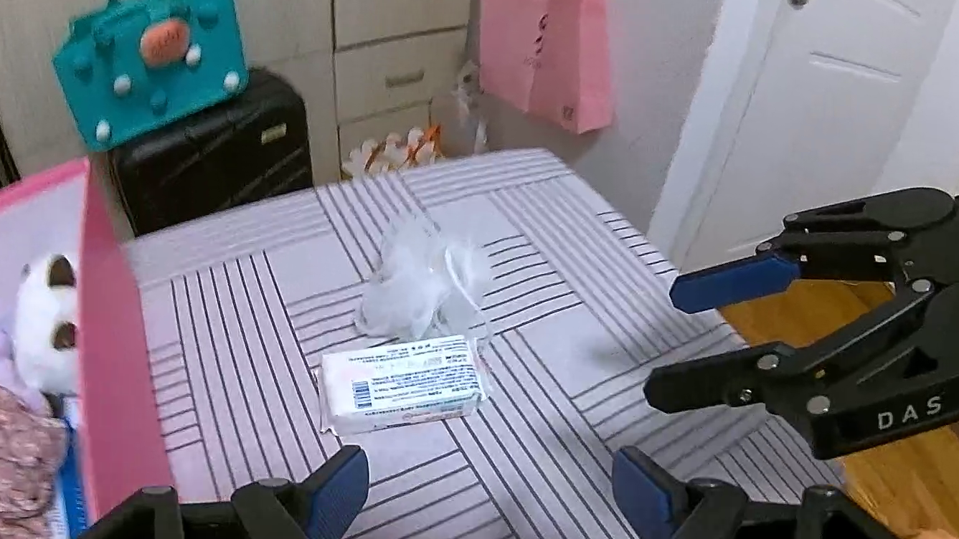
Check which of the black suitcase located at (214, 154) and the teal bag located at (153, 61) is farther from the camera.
It's the black suitcase.

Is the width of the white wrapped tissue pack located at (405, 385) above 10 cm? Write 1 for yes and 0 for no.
0

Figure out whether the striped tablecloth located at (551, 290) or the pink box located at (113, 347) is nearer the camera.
The pink box is nearer the lens.

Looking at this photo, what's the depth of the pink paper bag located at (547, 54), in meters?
Depth: 0.865 m.

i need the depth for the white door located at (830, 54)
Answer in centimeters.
76.9 cm, roughly.

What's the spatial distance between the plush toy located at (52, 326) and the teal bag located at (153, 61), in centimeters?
My estimate is 60.1 cm.

